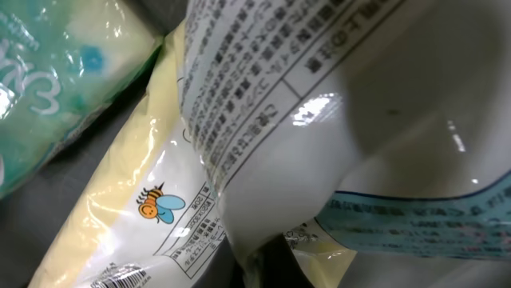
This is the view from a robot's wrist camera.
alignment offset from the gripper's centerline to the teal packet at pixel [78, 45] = 6.1 cm left; 6.4 cm up
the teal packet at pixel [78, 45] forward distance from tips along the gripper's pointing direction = 2.5 cm
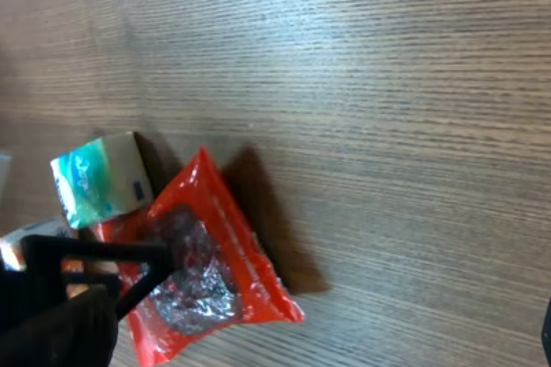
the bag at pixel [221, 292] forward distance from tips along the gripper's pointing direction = 12.1 cm
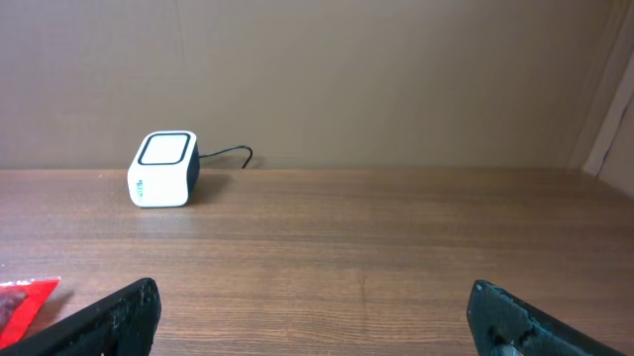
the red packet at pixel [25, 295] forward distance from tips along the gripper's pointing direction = 15.8 cm
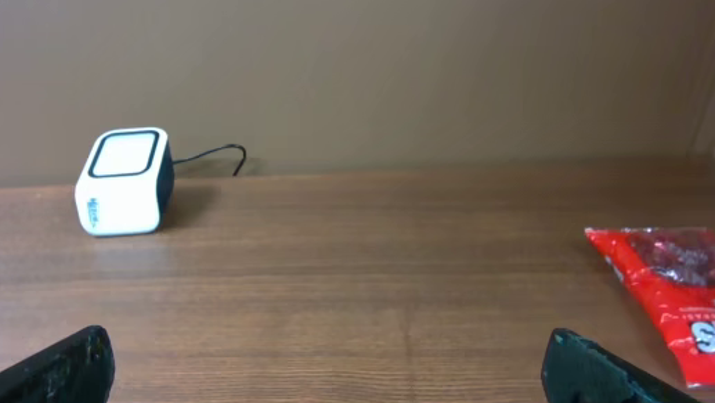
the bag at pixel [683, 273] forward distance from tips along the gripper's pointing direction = 22.1 cm
